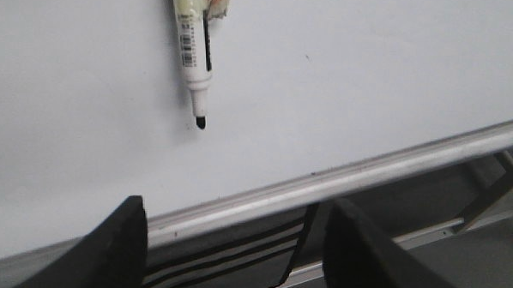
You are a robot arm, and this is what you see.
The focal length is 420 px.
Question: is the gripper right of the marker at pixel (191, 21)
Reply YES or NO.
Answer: YES

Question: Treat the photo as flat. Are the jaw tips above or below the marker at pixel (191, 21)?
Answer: below

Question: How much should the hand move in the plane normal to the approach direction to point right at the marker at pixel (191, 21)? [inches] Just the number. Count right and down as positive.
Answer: -0.8, -1.6

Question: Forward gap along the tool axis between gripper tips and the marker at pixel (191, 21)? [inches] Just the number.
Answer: 3.7

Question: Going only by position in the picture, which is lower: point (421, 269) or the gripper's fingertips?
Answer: point (421, 269)

